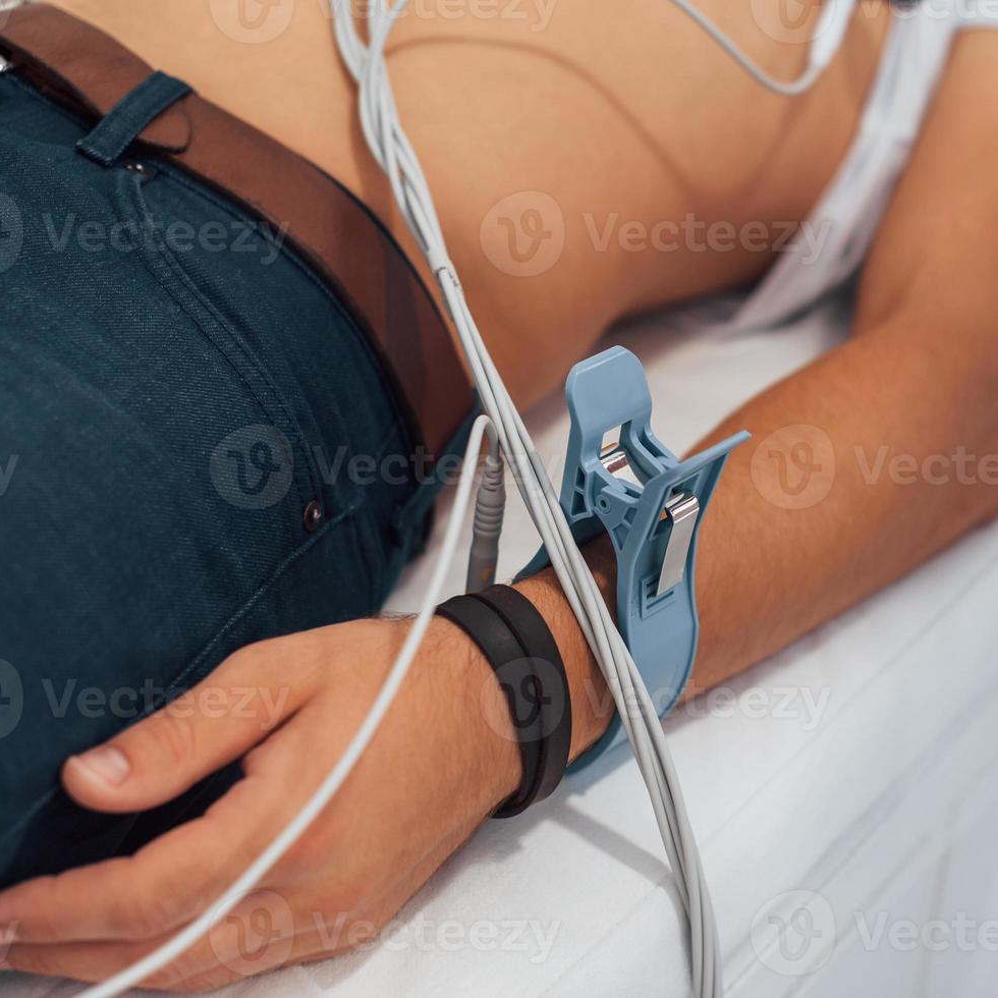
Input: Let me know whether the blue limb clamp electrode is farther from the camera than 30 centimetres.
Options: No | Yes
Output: Yes
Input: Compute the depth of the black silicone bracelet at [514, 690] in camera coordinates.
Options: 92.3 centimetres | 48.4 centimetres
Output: 48.4 centimetres
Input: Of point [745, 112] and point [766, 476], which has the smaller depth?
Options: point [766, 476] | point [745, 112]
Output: point [766, 476]
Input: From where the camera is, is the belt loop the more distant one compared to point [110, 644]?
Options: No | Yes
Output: Yes
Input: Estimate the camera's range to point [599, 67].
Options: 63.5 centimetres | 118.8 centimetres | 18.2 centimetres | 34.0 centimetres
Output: 63.5 centimetres
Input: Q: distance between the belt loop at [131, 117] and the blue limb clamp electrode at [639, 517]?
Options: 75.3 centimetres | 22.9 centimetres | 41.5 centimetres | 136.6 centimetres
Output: 22.9 centimetres
